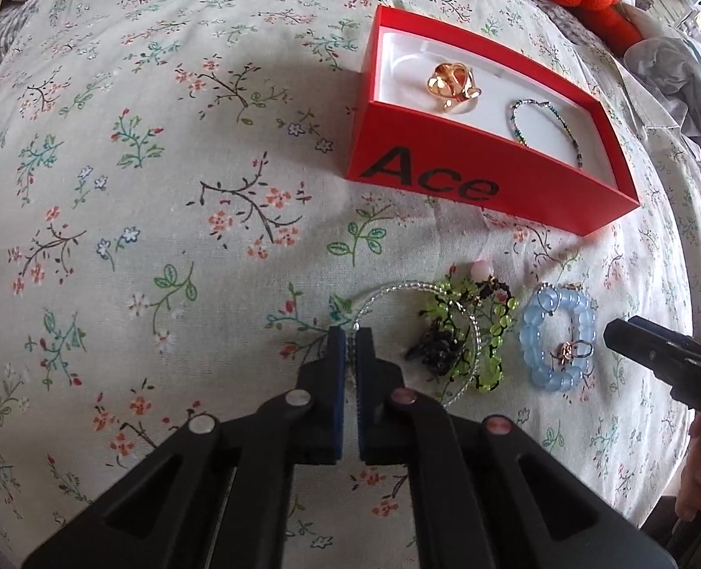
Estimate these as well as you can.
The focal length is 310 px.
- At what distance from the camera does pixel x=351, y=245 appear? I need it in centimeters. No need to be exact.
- 14 centimeters
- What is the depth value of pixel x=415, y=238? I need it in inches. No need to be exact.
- 6 inches
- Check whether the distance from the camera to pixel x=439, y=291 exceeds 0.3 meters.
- no
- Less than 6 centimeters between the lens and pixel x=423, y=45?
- no
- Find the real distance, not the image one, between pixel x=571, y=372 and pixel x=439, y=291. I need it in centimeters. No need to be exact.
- 10 centimeters
